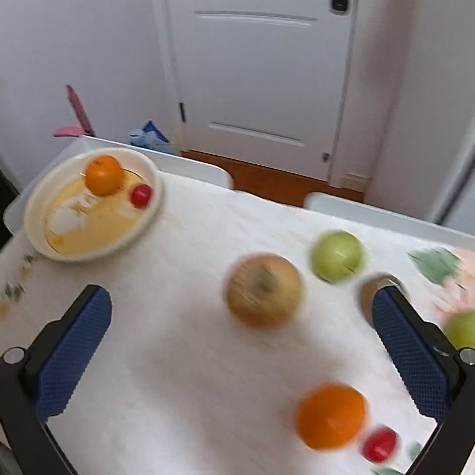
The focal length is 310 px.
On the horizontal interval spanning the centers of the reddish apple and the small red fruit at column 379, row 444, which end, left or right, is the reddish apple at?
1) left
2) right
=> 1
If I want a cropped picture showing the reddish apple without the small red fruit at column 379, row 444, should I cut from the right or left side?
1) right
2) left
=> 1
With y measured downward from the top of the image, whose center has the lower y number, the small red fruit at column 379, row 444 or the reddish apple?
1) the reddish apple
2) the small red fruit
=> 1
